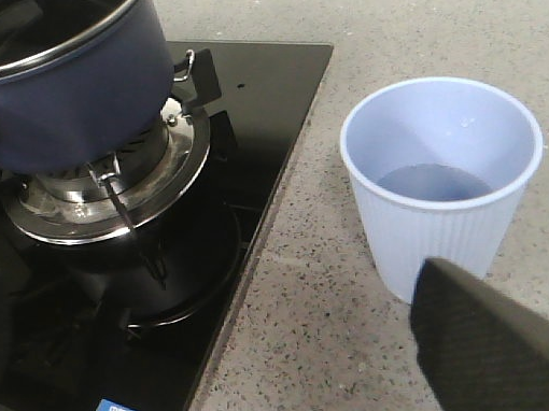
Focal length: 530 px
### Say how far the tool tip is from the cup.
21.2 centimeters

